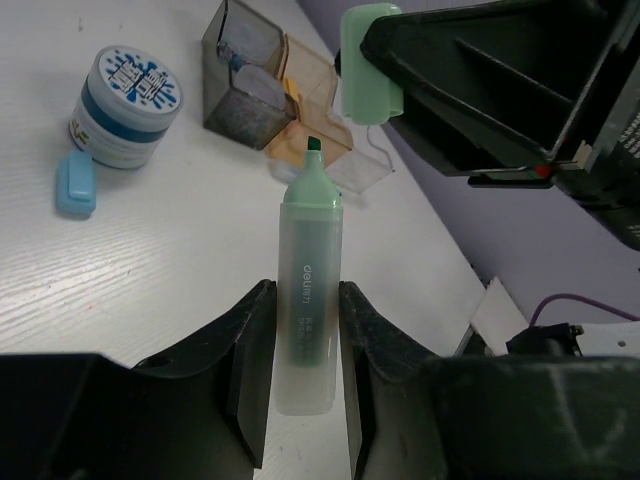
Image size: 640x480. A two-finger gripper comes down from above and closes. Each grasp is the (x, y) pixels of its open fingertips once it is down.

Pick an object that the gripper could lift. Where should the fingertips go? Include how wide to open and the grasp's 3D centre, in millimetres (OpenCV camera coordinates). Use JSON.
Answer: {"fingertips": [[20, 162], [124, 208]], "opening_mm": 70, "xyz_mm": [-179, -43, 282]}

